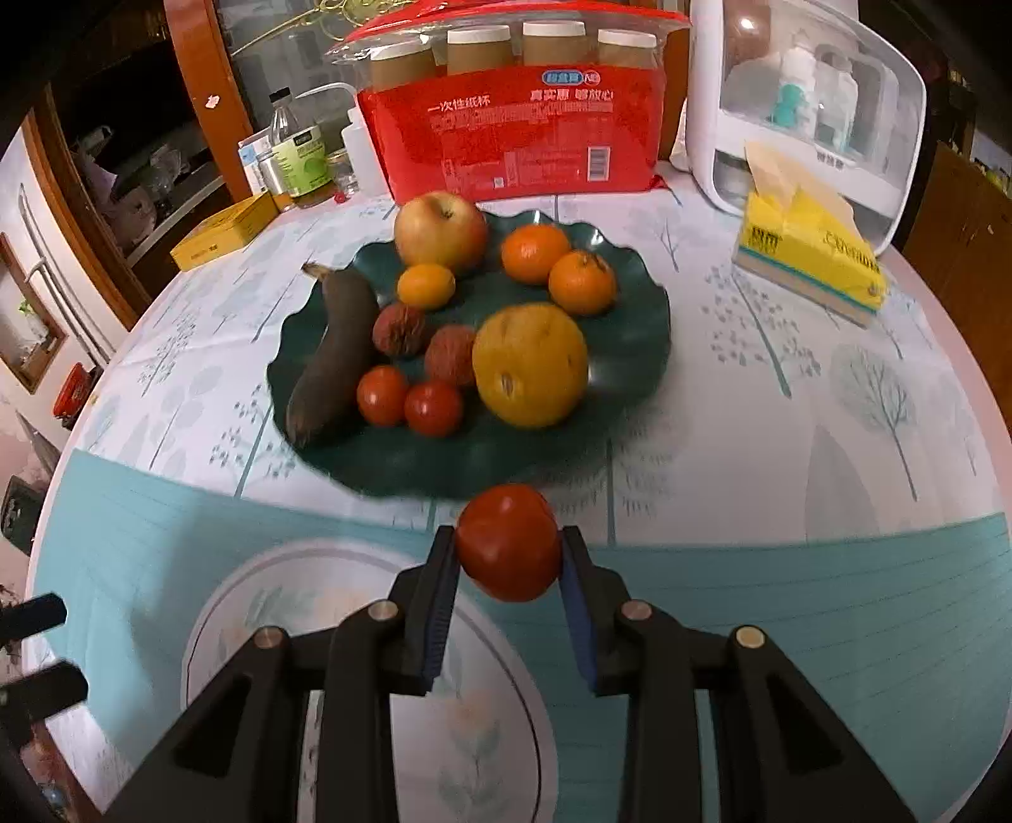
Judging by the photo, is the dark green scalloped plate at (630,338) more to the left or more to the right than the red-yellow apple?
right

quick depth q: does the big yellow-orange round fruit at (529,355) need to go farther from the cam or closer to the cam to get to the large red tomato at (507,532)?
closer

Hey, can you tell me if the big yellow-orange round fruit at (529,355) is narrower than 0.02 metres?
no

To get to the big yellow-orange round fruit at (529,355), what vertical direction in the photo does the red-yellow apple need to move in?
down

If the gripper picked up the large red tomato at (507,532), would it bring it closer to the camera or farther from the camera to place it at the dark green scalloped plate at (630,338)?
farther

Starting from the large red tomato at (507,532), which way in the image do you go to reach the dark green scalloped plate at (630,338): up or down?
up

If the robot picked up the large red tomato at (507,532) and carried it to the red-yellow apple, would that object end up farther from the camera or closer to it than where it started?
farther

